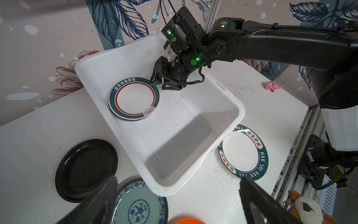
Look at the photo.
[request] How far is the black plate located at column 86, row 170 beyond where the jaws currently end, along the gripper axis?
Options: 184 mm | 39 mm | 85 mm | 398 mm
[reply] 184 mm
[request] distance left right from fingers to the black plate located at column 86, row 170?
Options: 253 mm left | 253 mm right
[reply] 253 mm left
